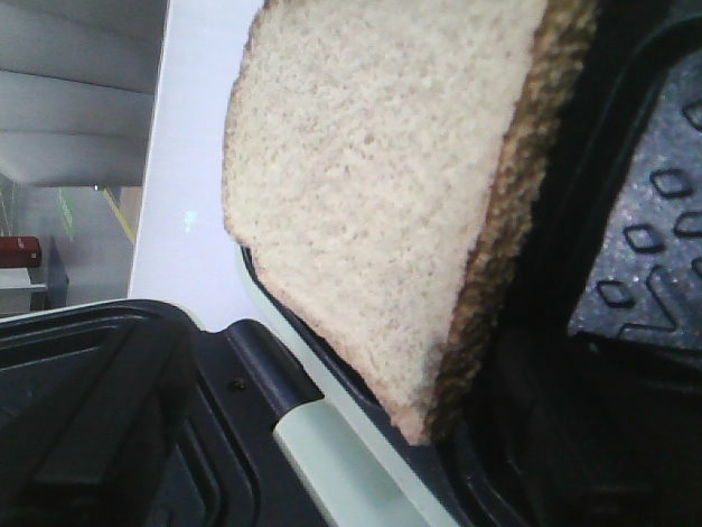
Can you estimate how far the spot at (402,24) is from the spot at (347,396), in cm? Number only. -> 10.8
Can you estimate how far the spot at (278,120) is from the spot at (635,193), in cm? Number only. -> 11.3
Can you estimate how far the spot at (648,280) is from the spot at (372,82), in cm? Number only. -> 8.0
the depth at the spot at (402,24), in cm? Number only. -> 13.1
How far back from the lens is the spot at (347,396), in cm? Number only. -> 17.3
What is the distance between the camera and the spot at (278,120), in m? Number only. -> 0.179
